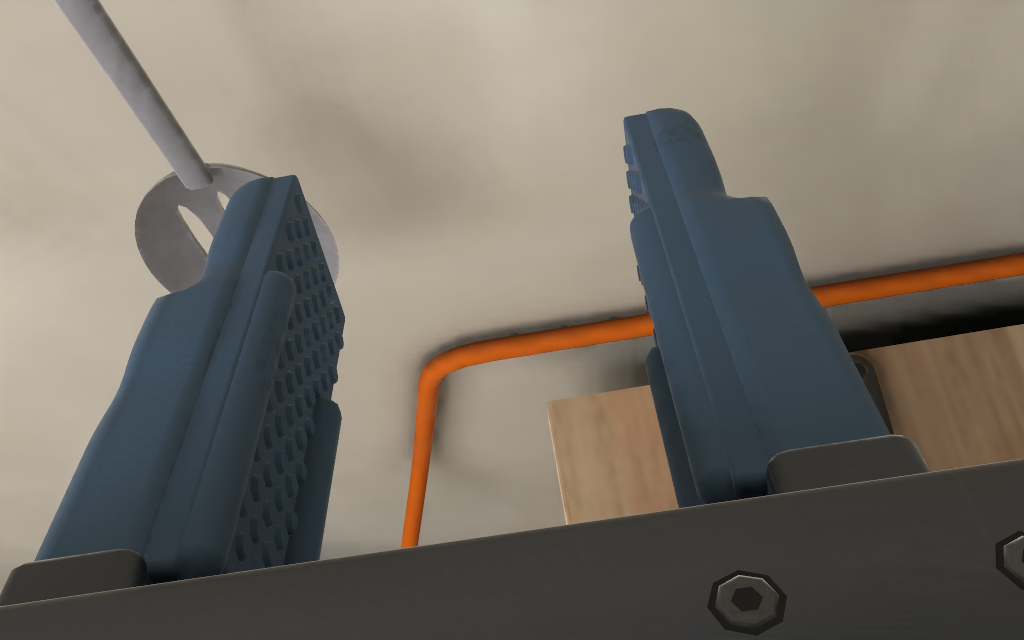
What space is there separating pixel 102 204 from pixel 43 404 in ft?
0.771

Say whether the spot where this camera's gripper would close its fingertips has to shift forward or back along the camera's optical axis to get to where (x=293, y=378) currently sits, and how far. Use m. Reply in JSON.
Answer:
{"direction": "back", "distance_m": 0.027}

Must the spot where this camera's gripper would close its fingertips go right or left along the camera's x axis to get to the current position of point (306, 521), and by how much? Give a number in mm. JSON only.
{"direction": "left", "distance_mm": 19}

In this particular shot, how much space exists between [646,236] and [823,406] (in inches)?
1.44

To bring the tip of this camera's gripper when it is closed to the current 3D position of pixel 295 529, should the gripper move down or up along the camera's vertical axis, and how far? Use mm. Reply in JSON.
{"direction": "down", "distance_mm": 41}

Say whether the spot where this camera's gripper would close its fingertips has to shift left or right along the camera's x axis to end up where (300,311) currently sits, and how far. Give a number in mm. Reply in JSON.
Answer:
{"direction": "left", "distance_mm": 24}

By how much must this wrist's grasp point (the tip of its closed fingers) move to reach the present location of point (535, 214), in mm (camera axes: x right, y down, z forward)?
(17, -37, 324)

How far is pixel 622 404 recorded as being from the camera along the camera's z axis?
1.976 feet

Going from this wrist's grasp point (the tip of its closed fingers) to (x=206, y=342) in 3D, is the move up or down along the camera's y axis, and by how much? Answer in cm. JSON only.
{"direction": "down", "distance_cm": 1.8}

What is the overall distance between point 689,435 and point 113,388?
56.4 centimetres

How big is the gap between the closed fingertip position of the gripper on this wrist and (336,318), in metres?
0.027

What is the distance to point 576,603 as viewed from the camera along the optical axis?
6.3 cm

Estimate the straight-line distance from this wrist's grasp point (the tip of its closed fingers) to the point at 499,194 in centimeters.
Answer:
30.6

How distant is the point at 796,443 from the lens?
8.3cm

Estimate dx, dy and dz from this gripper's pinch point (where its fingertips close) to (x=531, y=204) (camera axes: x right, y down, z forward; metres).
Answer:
(0.015, -0.041, 0.315)

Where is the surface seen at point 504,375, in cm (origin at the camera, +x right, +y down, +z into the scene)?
(-0.5, 3.8, 66.5)

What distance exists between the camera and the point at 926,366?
599mm

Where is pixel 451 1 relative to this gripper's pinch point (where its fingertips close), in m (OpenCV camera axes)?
(-0.015, -0.096, 0.185)

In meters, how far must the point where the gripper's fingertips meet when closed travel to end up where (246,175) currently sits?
0.189

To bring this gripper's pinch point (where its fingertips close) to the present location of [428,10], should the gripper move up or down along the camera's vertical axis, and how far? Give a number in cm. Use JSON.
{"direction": "up", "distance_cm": 9.3}
